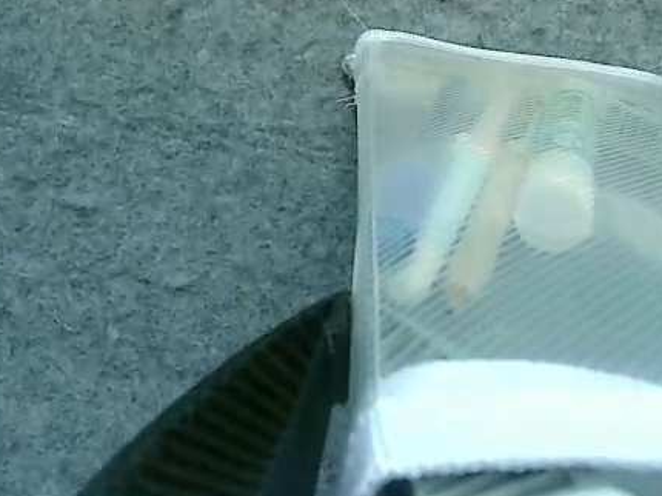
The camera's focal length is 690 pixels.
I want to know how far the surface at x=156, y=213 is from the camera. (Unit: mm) ~274 mm.
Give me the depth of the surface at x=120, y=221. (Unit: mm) ~275 mm.
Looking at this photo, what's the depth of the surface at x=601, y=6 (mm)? ~263 mm.
